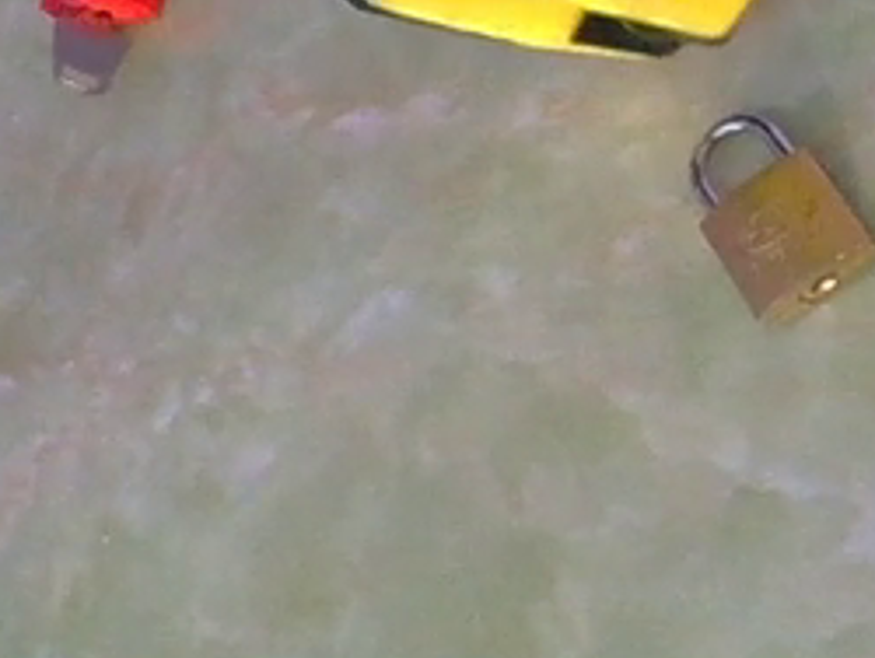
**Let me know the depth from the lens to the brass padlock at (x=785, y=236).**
9.8 inches

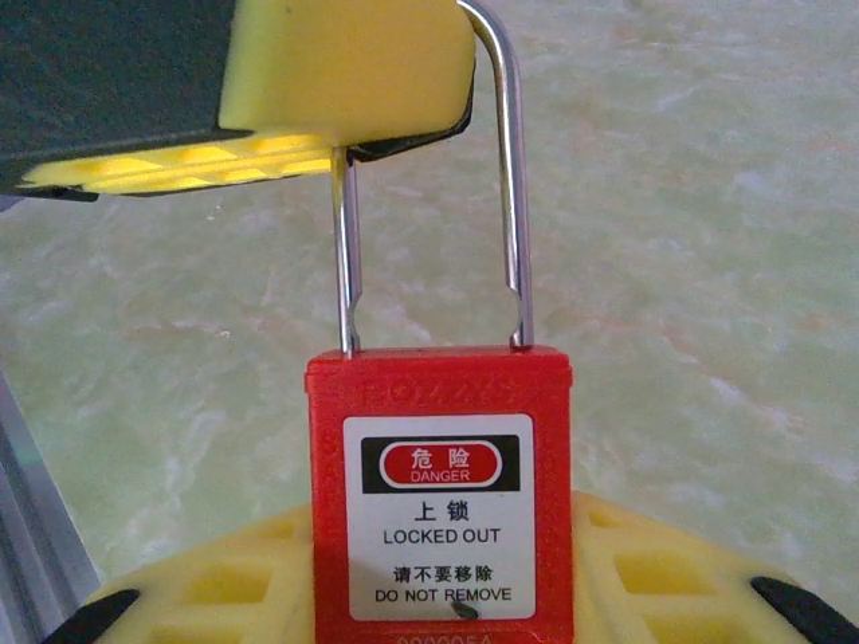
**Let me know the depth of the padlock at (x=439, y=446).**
2.9 inches

